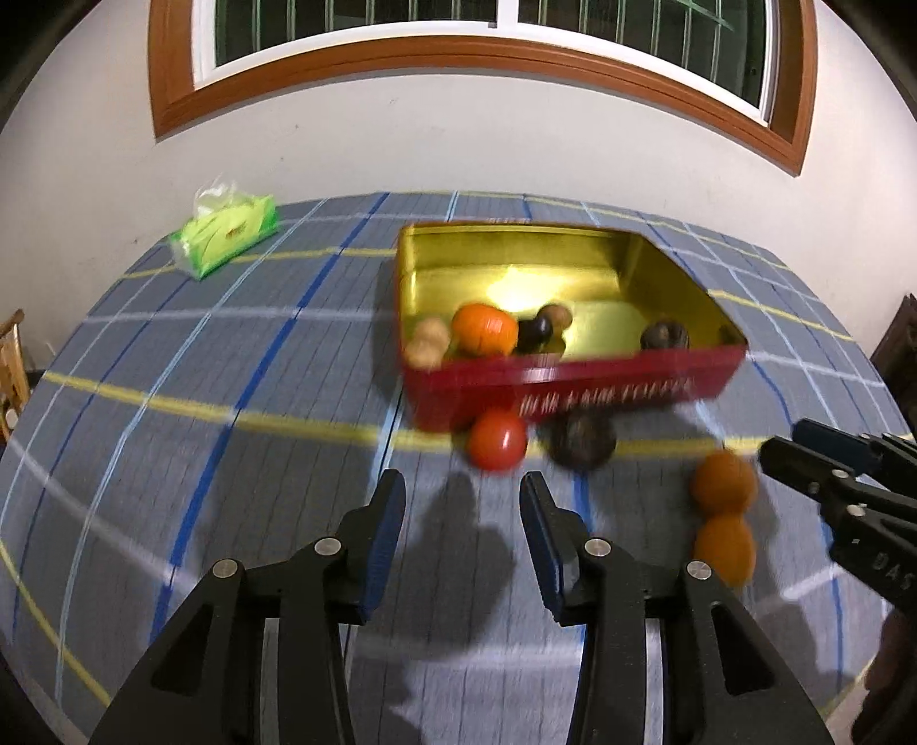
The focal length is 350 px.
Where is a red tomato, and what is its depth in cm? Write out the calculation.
Pixel: (497, 439)
Edges: (495, 472), (498, 409)
Span in the image = sqrt((498 - 495)**2 + (472 - 409)**2) = 63 px
Real span ~ 3.0 cm
Distance = focal length * real span / span in the image = 350 * 3.0 / 63 = 16.7 cm
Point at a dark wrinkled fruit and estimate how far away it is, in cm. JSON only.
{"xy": [663, 336], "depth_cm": 22.6}
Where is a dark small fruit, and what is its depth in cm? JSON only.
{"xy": [534, 334], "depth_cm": 22.7}
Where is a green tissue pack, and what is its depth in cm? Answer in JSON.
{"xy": [227, 233], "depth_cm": 32.0}
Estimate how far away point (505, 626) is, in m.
0.12
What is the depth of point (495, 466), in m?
0.16
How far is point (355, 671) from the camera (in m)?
0.11
